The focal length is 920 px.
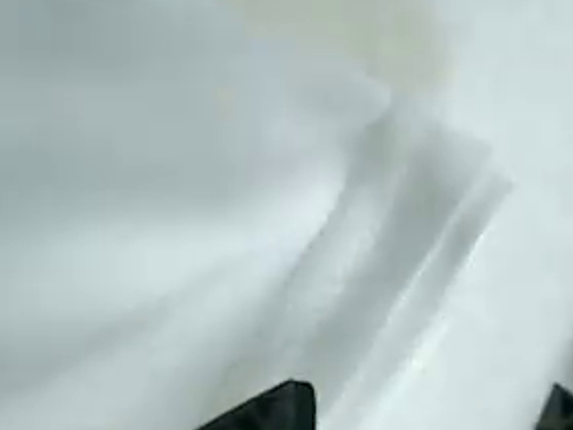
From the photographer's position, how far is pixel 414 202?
0.606 ft

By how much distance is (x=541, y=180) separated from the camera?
0.181 meters

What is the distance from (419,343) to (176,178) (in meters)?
0.061

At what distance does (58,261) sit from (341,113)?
6.6 cm

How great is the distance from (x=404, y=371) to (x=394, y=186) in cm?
4.1

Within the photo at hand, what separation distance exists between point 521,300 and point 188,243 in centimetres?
7.0

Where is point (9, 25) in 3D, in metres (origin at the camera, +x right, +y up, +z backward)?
(-0.051, 0.035, -0.181)

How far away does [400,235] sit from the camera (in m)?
0.187

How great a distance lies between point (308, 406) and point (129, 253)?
73mm

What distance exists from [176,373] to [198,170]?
1.79 inches

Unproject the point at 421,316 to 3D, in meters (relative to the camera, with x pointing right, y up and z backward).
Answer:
(0.028, -0.021, -0.191)

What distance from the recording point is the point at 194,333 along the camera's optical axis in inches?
7.71

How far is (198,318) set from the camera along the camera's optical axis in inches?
7.67

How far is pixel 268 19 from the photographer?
0.177 meters

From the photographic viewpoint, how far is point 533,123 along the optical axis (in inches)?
7.03

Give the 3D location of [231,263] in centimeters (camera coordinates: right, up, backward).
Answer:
(-1.1, -1.0, -19.1)

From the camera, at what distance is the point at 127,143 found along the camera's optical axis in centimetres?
18.6

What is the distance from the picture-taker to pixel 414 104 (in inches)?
7.07
